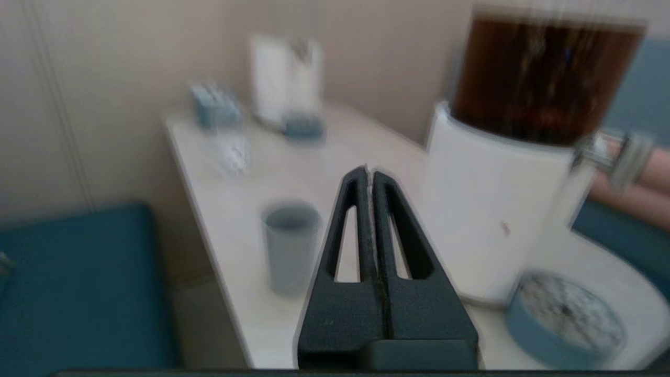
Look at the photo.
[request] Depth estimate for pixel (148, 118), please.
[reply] Pixel (148, 118) sits about 1091 millimeters away.
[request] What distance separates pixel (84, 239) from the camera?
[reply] It's 1041 millimeters away.
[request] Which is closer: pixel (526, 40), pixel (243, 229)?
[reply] The closer one is pixel (526, 40).
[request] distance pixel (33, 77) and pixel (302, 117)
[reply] It comes to 728 millimeters.
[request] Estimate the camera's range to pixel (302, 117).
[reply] I'd estimate 1054 millimeters.
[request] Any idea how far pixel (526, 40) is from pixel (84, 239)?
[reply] About 1234 millimeters apart.
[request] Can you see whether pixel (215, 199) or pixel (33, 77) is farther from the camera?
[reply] Pixel (33, 77) lies farther out.
